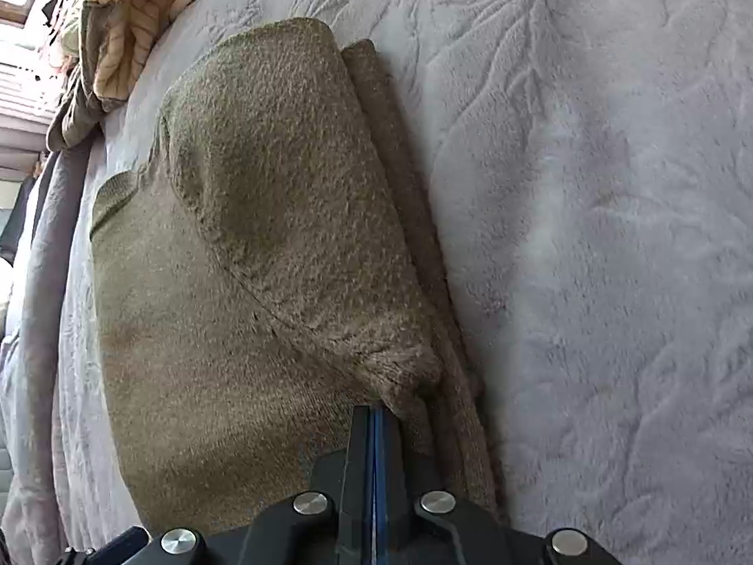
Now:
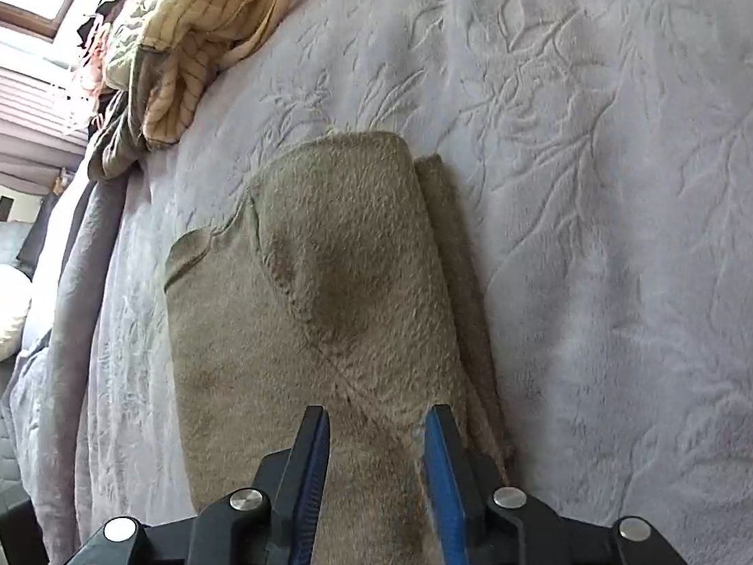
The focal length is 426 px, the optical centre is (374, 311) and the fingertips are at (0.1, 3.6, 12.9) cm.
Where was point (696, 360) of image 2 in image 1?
[725, 236]
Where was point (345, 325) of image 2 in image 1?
[259, 237]
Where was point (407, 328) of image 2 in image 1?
[338, 229]
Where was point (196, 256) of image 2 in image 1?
[123, 198]
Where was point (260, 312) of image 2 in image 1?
[178, 243]
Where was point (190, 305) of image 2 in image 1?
[114, 251]
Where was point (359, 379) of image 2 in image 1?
[281, 304]
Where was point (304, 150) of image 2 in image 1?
[215, 53]
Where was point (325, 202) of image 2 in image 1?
[233, 98]
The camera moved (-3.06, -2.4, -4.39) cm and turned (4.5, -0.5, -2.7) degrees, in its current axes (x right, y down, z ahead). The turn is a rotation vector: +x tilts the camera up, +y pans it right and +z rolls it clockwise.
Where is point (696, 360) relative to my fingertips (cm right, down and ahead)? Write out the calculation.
Same point in image 1: (725, 236)
Lens distortion: too large to triangulate
Depth ≈ 11.6 cm
Right of the camera ≈ 11.2 cm
Down from the camera ≈ 1.7 cm
Offset = (right, down, depth) - fingertips = (11.2, 1.7, 11.6) - (0.1, 3.6, 12.9) = (11.1, -1.9, -1.3) cm
Between the fingers? no
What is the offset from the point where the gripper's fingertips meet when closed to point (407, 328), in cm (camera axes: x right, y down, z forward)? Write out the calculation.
Same point in image 1: (338, 229)
Lens distortion: small
Corrected for the turn = (338, 229) rotated by (-4.5, 0.5, 2.7) degrees = (345, 262)
Shift in y = 262 - 328 = -66 px
Pixels from centre = 262 - 311 = -49 px
Depth = (focal length · move down - pixels from centre · move ahead) / shift = (426 · (-2.4) - (-49) · (-4.39)) / (-66) = (-1022.4 - 215.11) / (-66) = -1237.51 / (-66) = 18.8 cm
Right of the camera = (x - centre x) · depth / focal length = (407 - 374) · 18.8 / 426 = 1.5 cm
Down from the camera = (y - centre y) · depth / focal length = (328 - 311) · 18.8 / 426 = 0.8 cm
Offset = (right, down, depth) - fingertips = (1.5, 0.8, 18.8) - (0.1, 3.6, 12.9) = (1.4, -2.8, 5.9) cm
Between the fingers? no
